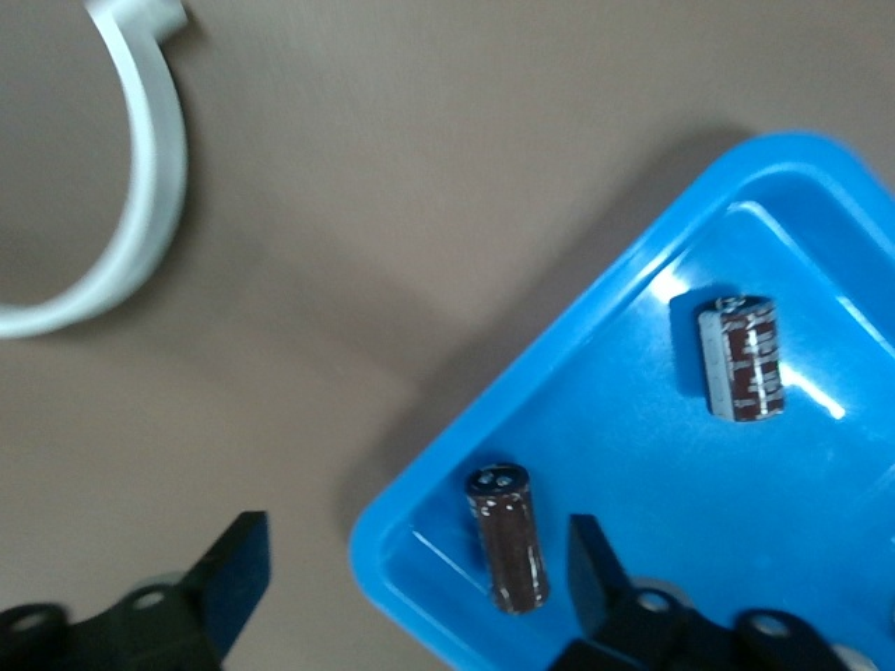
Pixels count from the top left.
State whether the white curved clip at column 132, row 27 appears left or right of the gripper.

left

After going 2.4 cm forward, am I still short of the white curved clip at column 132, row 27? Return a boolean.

true

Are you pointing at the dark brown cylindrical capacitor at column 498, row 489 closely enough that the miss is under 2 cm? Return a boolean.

false

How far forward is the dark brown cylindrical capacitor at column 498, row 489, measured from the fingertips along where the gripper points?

7.0 cm

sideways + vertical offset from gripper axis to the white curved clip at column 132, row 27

10.9 cm left, then 17.6 cm up

